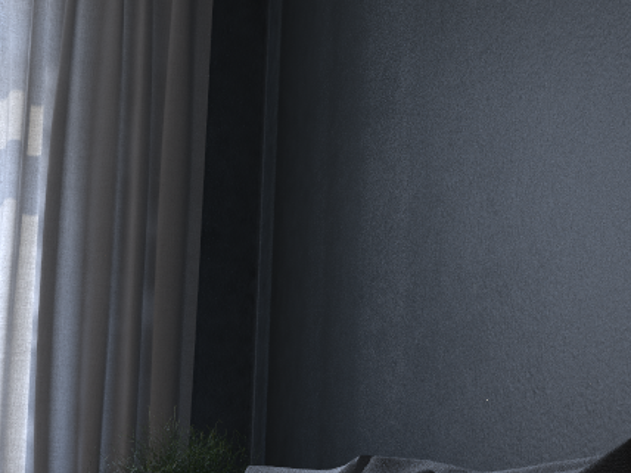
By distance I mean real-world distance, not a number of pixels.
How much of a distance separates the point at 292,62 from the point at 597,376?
239 cm

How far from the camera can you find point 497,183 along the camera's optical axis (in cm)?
239

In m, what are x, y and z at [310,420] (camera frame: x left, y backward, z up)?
(0.01, -3.55, -0.50)

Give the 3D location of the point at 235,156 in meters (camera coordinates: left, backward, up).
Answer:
(0.27, -4.44, 0.27)

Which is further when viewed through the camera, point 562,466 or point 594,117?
point 594,117

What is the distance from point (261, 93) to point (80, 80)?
25.9 inches

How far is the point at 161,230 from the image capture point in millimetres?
4112

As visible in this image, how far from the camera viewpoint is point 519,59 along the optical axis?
2340mm

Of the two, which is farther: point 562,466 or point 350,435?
point 350,435

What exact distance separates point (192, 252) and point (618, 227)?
2403mm

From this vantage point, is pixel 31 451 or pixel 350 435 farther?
pixel 31 451

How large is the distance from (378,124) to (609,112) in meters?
1.22

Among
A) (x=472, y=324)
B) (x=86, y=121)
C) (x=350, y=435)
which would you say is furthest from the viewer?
(x=86, y=121)

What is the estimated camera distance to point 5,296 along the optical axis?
3991mm

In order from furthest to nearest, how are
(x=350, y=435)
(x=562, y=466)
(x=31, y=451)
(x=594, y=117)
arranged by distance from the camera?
(x=31, y=451), (x=350, y=435), (x=594, y=117), (x=562, y=466)

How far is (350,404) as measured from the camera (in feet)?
10.5

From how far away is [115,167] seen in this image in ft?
13.5

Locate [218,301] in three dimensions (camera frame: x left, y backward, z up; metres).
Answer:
(0.32, -4.33, -0.22)

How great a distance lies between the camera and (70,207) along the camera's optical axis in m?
4.07

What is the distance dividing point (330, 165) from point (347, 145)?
0.16 m

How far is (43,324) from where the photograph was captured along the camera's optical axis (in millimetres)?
3955

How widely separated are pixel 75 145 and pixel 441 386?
1.95 m

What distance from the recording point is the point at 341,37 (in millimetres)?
3581
